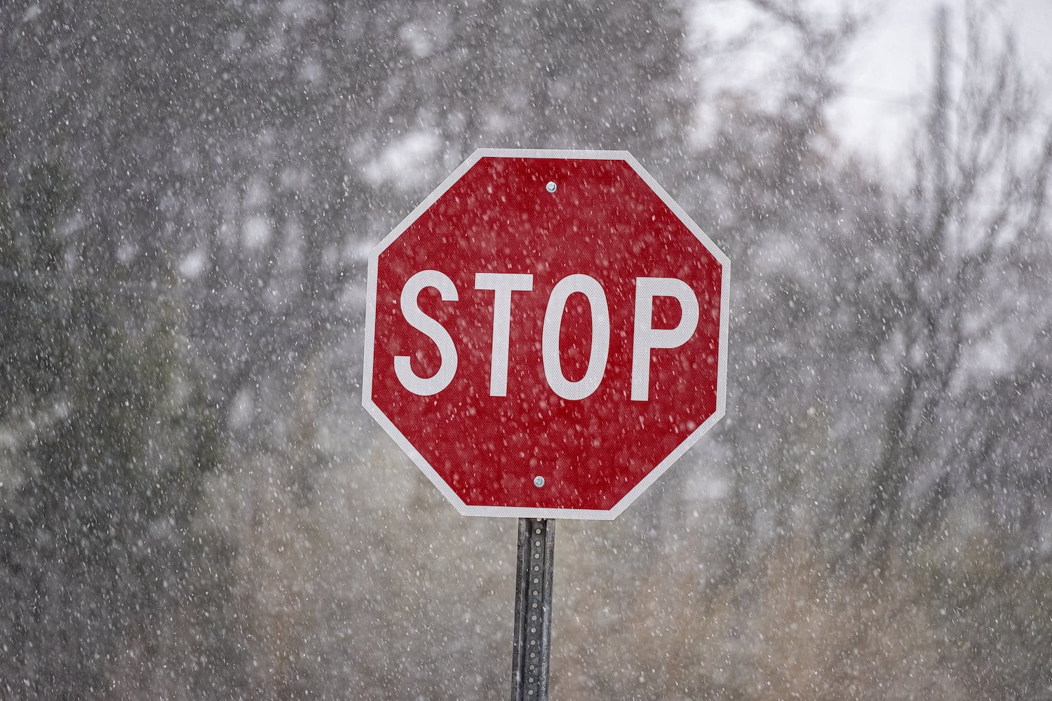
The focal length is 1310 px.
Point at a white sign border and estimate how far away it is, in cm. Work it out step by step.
Pixel: (409, 444)
Edge pixels: (454, 505), (637, 161)
Span in the image = sqrt((637 - 454)**2 + (505 - 161)**2) = 390 px
Actual span ~ 81.0 cm
Distance = focal length * actual span / span in the image = 1310 * 81.0 / 390 = 272.1 cm
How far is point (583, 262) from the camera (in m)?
2.752
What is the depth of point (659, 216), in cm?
276.1
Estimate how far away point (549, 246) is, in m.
2.758
